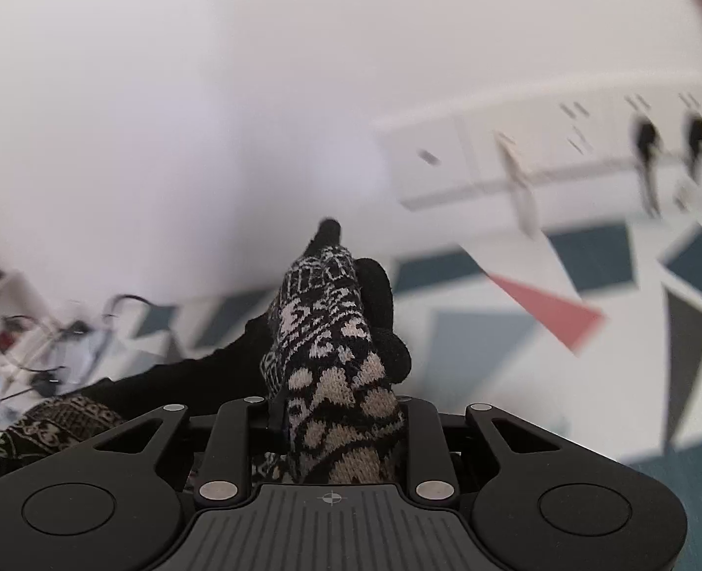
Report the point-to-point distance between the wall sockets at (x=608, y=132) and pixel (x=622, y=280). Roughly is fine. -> They're about 17 cm apart.
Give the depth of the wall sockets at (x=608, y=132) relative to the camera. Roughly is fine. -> The wall sockets at (x=608, y=132) sits about 31 cm away.
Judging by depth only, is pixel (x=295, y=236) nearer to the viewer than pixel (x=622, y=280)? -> No.
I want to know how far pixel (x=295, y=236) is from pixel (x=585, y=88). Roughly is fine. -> The distance is about 39 cm.
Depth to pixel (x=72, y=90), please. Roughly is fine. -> That's 38 cm.
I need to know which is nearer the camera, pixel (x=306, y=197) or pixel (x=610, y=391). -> Pixel (x=610, y=391) is nearer.
